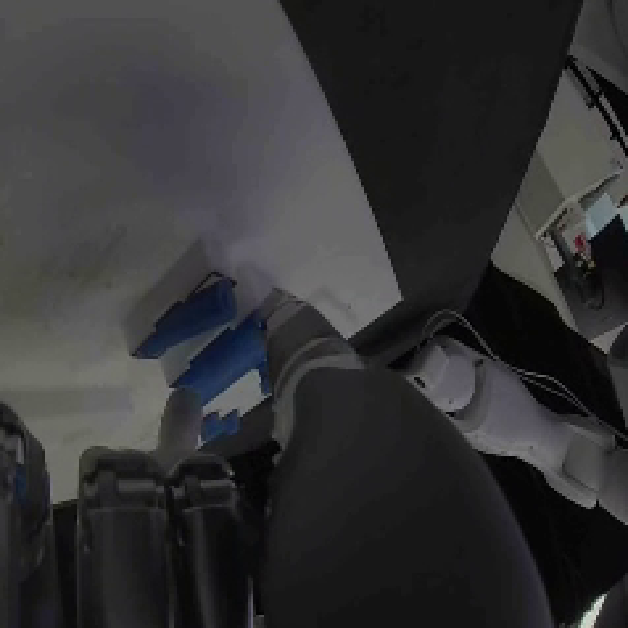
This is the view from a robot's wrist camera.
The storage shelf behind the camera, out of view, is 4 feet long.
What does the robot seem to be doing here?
The robot hand seems to be reaching for or handling small blue pieces on a pale surface.
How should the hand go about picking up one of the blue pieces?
Pinch it gently between the thumb and a finger, taking care not to knock the pieces beside it.
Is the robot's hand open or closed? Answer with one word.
Open
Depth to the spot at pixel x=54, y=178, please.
8.1 cm, roughly.
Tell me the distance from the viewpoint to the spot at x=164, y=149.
Depth: 10.0 cm.
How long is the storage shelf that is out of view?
The storage shelf is 4 feet long.
